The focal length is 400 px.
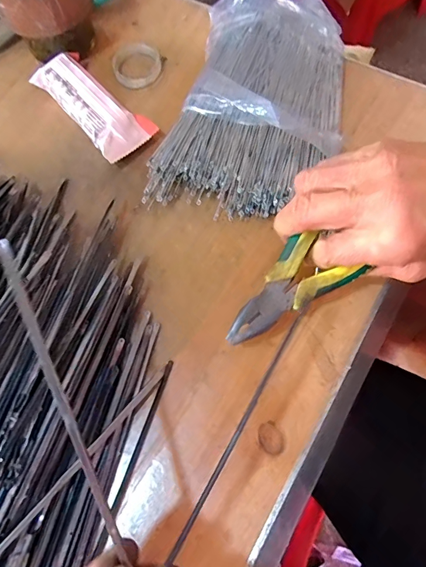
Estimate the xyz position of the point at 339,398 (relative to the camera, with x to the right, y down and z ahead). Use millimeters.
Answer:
(87, 79, 273)

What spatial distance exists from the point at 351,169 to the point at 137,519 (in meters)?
0.249

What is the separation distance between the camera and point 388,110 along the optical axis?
355mm

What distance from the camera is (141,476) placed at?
25.9 centimetres

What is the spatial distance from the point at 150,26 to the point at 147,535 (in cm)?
45.3

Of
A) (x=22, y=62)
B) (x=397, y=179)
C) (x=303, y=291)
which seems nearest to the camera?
(x=397, y=179)

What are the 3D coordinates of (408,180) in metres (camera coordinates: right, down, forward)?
(0.105, -0.055, 0.212)

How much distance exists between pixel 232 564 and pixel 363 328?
173 millimetres

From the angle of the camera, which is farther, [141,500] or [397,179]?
[141,500]

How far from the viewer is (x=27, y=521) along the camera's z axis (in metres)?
0.238

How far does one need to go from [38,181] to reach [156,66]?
0.160 m

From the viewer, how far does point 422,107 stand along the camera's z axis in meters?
0.358

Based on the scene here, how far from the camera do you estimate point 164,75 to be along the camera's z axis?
0.381m

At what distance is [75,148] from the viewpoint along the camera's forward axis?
1.168 feet

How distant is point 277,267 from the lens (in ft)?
0.839

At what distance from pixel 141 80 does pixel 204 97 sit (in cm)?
8.4

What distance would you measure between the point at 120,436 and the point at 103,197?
0.633ft

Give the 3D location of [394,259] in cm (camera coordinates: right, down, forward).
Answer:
(9.9, -1.3, 21.5)

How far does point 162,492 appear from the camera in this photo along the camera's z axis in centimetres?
25.7

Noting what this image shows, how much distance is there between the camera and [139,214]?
12.99 inches

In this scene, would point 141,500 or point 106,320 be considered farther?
point 106,320

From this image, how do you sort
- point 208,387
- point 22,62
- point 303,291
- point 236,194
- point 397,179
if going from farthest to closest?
point 22,62
point 236,194
point 208,387
point 303,291
point 397,179

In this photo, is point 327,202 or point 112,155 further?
point 112,155
